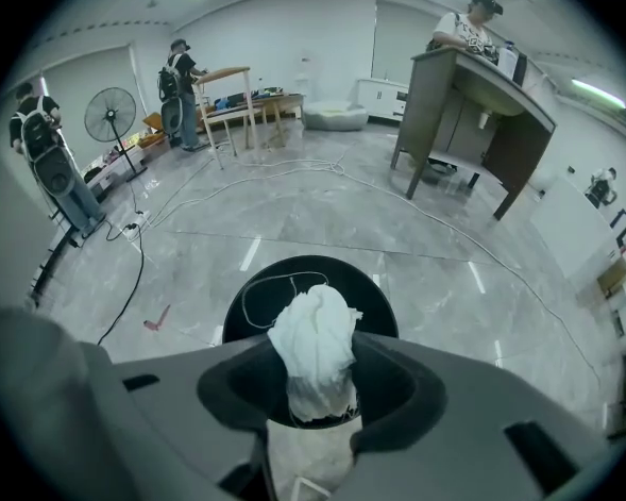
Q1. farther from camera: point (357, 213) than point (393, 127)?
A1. Nope.

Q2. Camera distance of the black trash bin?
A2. It's roughly 24 centimetres from the lens.

